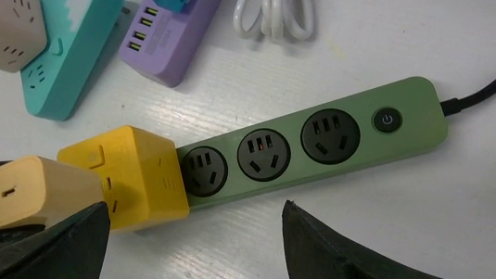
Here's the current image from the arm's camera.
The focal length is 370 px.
Considering the gripper fingers open to 10 cm, is the green power strip too wide to fit between them? Reply YES or NO.
NO

Relative to the yellow adapter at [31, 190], is the green power strip on the left or the right in the image?
Right

Which direction in the image, down or up, should the green power strip be moved toward the yellow adapter?
Down

